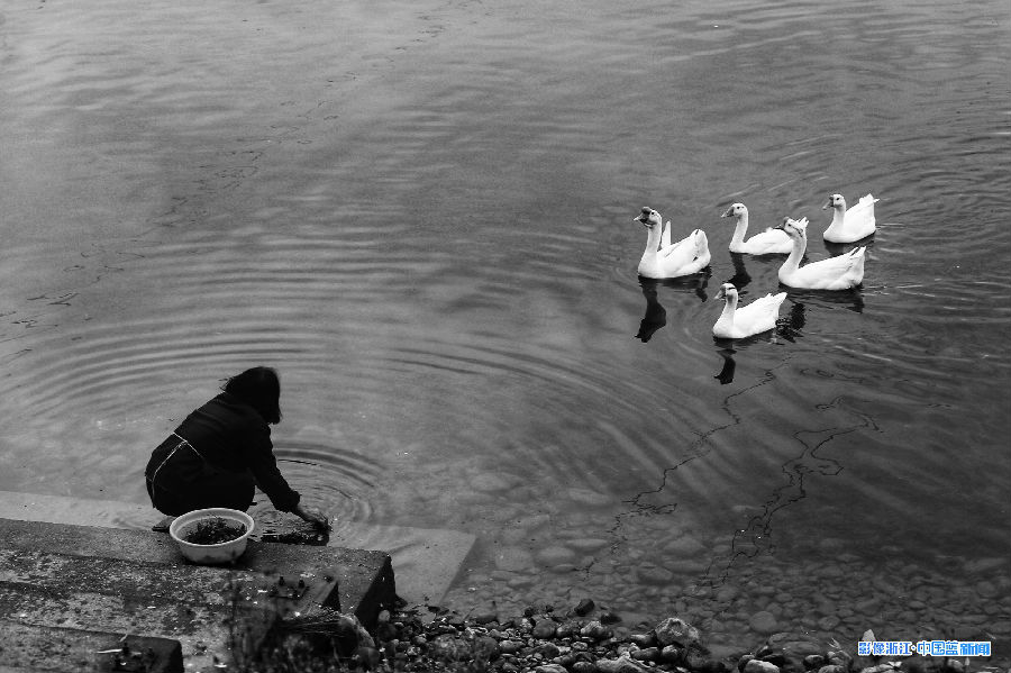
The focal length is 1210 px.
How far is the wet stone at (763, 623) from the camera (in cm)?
862.5
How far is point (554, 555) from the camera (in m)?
9.55
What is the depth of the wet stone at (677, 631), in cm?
824.2
